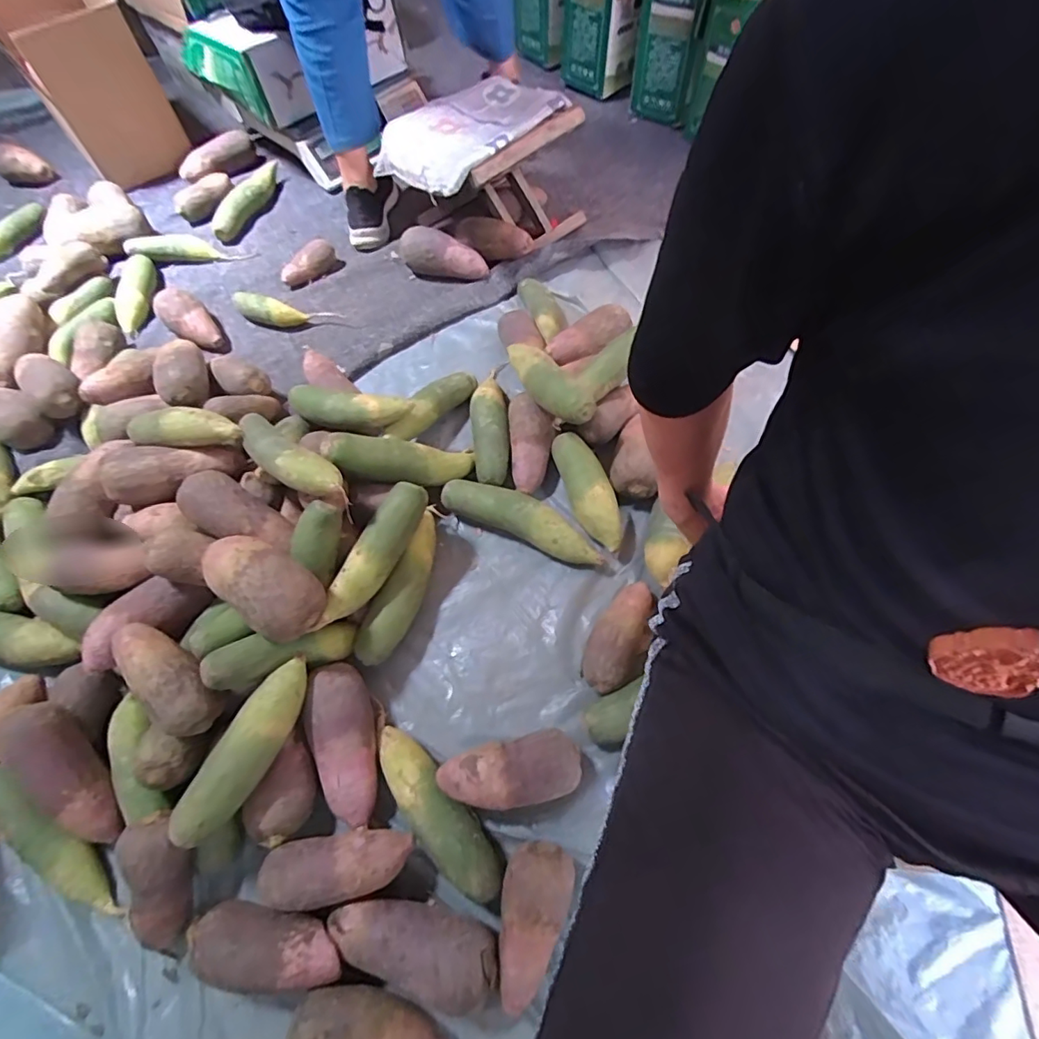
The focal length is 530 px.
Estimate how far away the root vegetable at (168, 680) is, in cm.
58.7
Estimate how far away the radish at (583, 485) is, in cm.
75.9
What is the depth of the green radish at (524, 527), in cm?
75.4
